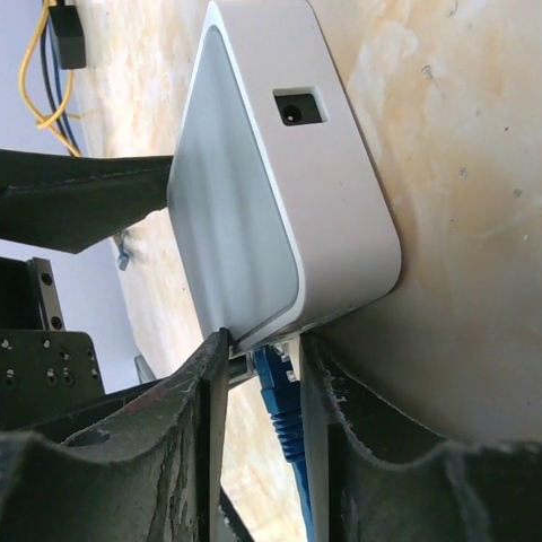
Centering the tool tip on the small round socket seen at (x=299, y=108) calls for a sideways translation of 0.8cm to the right.
The separation between the fingertips and the blue plug seen at (x=279, y=395) measures 1.9cm.
Projected onto the approach axis, the distance from the fingertips to the small round socket seen at (x=299, y=108) comes to 0.8cm.
